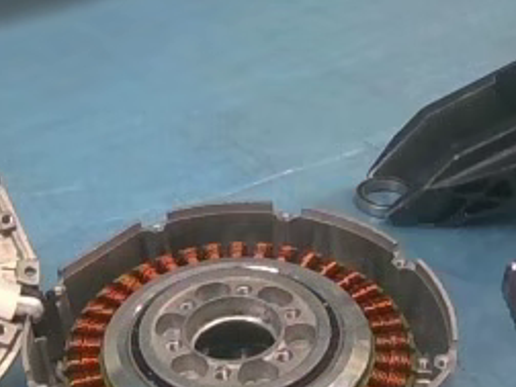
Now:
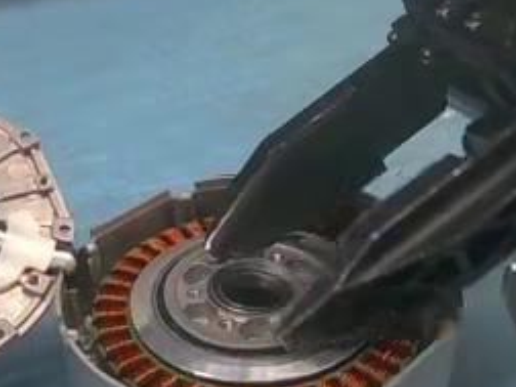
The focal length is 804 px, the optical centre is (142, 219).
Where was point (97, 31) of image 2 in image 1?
[61, 55]
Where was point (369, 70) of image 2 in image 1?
moved
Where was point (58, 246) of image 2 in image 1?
[23, 291]
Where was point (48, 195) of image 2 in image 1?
[11, 234]
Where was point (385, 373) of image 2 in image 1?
out of view
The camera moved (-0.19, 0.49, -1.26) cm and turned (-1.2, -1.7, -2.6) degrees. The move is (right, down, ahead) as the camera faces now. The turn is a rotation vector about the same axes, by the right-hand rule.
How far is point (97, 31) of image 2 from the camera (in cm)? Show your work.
In image 1: (61, 55)
Lens distortion: small
Corrected for the turn = (61, 55) rotated by (1.2, 1.7, 2.6) degrees = (93, 35)
Disparity in x = 93 - 97 = -4 px, too small to triangulate
Depth by eye ≈ 45.2 cm
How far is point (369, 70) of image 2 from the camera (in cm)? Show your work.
In image 1: it moved, so can't triangulate
Depth by eye ≈ 19.8 cm
